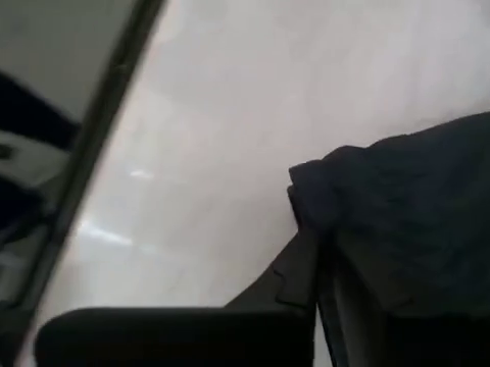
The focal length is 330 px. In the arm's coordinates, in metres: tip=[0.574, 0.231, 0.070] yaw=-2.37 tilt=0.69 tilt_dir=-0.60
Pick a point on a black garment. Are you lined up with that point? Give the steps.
Black garment: pixel (475, 199)
Where the gripper would land if lowered vertically: (323, 241)
Offset right in the image ≈ 0.061 m
Offset up in the image ≈ 0.021 m
Image right, in the arm's axes = (cos(yaw), sin(yaw)) = (cos(-2.37), sin(-2.37)) = (-0.717, -0.697)
Image up, in the arm's axes = (-sin(yaw), cos(yaw)) = (0.697, -0.717)
Move = offset right × image right + offset up × image up = 0.061 × (-0.717, -0.697) + 0.021 × (0.697, -0.717) = (-0.029, -0.058) m
Goal = tip + move = (0.574, 0.231) + (-0.029, -0.058) = (0.545, 0.173) m
Distance to move = √((-0.029)² + (-0.058)²) = 0.065 m
Lined up (within 0.02 m)? 0.065 ≥ 0.02, so no
